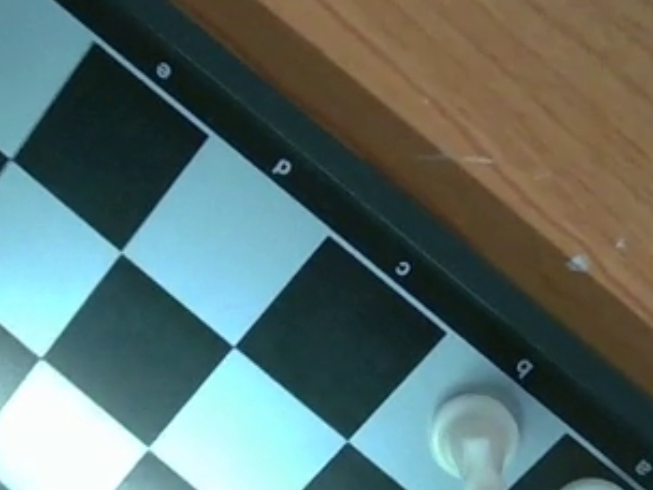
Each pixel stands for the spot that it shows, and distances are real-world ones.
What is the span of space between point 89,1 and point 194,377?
0.082 meters

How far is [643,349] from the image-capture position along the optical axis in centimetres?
18.8

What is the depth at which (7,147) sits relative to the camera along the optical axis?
177mm

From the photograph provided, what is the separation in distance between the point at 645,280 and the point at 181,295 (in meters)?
0.099

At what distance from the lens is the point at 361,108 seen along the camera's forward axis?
7.32 inches

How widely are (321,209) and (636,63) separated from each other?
7.1 cm

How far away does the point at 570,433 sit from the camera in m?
0.175

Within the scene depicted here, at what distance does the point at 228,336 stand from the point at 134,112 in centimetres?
5.1

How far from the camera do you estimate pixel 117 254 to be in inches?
7.01

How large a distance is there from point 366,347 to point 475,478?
37mm

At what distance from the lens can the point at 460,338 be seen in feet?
0.571

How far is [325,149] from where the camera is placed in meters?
0.172

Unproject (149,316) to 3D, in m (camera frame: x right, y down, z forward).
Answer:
(-0.038, 0.016, 0.179)

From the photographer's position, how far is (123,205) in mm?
176

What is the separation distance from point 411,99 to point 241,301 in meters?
0.057

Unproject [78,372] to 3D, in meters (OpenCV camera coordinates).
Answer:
(-0.055, 0.029, 0.183)

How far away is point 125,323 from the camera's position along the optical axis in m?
0.180

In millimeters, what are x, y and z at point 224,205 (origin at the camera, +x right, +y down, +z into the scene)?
(-21, -8, 174)
